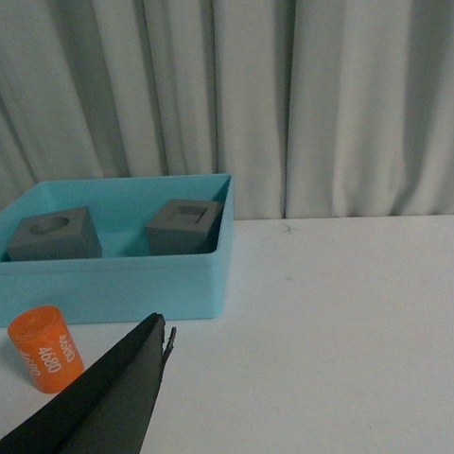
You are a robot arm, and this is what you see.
how far do I still have to push forward to be even with the orange cylinder
A. 36.3 centimeters B. 17.9 centimeters C. 25.5 centimeters
B
how far do I still have to push forward to be even with the box near [32, 284]
A. 26.2 centimeters B. 36.8 centimeters
A
Where is the orange cylinder left-right relative to the gripper fingers, and how far?
A. left by 22.7 centimeters B. right by 22.7 centimeters
A
